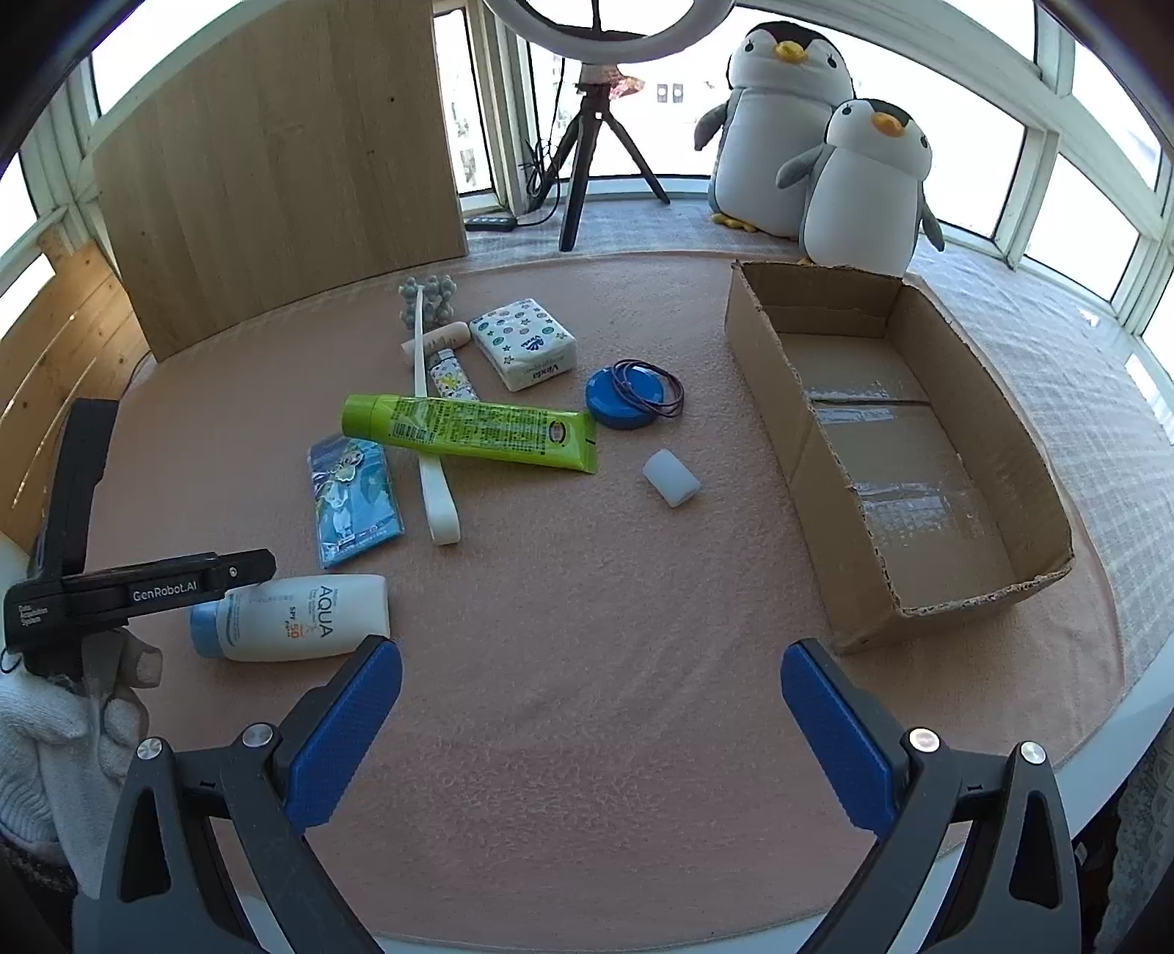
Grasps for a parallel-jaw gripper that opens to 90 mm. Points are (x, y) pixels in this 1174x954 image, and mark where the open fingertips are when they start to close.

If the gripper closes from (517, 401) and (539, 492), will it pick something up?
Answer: Yes

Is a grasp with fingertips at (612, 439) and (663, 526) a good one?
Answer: No

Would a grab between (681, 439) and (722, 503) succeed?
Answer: No

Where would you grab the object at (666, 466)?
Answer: [[641, 442], [705, 526]]

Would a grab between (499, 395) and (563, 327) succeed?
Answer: Yes

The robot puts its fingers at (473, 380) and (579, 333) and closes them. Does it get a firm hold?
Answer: Yes

